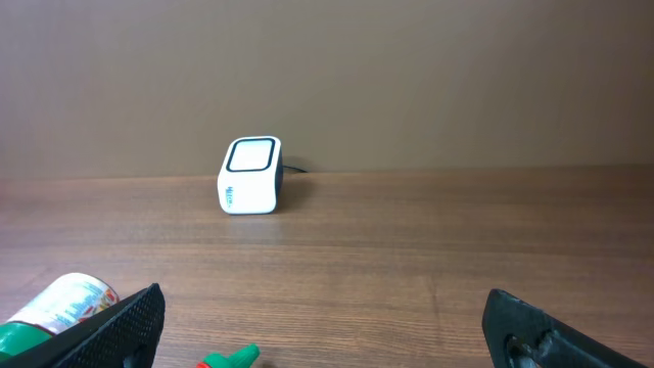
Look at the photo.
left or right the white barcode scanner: Left.
